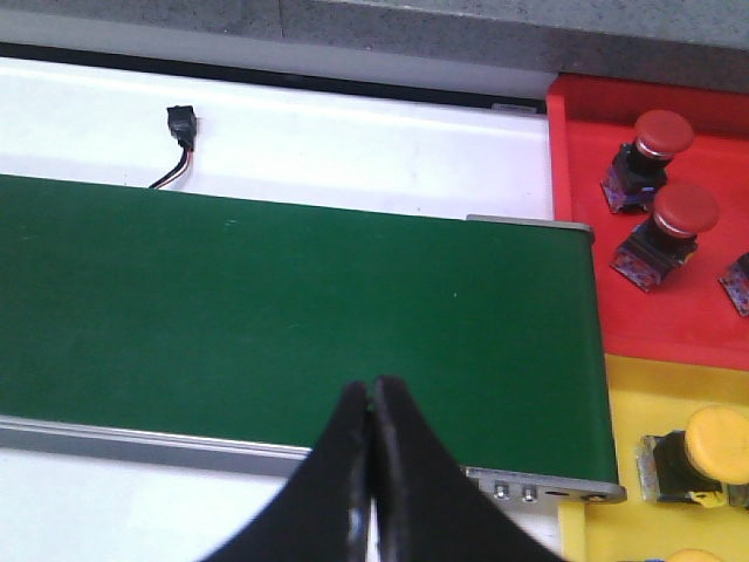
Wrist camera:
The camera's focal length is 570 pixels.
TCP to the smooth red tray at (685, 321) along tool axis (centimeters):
26.4
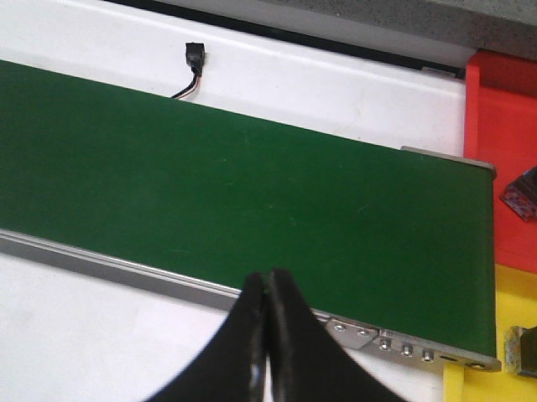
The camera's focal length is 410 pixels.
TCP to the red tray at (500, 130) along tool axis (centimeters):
34.4
